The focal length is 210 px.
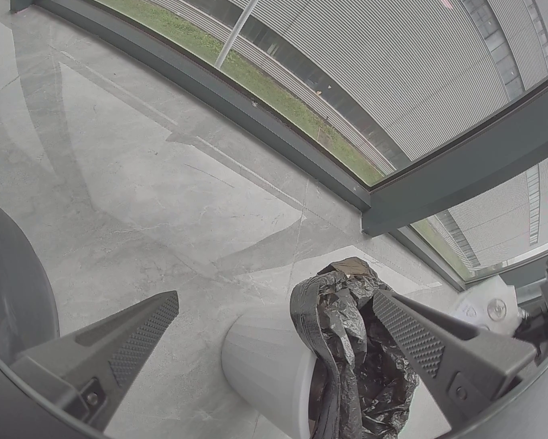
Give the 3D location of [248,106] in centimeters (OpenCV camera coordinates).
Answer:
(-7.1, -30.3, 50.8)

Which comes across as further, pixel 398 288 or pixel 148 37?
pixel 398 288

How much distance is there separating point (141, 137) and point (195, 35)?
1.031 feet

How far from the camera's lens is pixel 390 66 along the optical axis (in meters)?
0.367

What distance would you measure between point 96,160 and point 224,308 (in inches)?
14.03

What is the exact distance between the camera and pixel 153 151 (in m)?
0.370

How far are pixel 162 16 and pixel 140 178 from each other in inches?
17.66

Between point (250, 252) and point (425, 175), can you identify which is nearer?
point (250, 252)

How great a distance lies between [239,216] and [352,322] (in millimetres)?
324

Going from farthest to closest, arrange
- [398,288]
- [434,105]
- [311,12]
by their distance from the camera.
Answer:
[398,288] → [434,105] → [311,12]

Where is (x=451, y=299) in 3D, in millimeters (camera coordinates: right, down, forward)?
(1205, 586, 1130)

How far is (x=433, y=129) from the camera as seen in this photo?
1.538ft

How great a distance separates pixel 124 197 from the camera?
12.48 inches

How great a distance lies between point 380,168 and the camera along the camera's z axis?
0.641 meters

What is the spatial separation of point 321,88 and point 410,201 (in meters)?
0.426

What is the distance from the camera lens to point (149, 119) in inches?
14.92

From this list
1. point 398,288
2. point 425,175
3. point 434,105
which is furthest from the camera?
point 398,288

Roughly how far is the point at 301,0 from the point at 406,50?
26.2cm

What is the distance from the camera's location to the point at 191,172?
1.341 feet

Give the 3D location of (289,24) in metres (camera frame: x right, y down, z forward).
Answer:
(0.036, -0.428, 0.341)

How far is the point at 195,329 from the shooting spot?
32.3 centimetres

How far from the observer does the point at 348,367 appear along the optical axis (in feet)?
0.450

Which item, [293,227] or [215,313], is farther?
[293,227]
